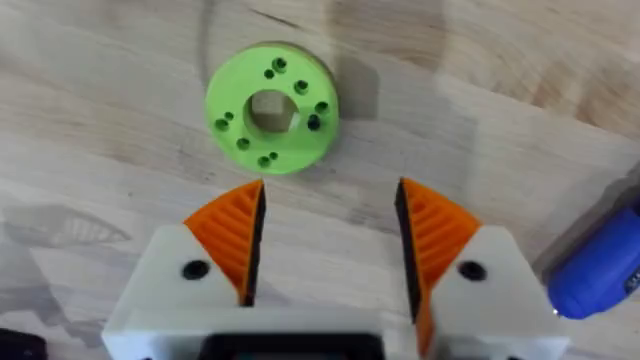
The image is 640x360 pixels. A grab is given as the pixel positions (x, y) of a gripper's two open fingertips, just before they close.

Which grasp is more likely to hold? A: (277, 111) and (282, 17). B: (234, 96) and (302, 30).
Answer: A

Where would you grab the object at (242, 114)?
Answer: [[199, 73], [271, 106]]

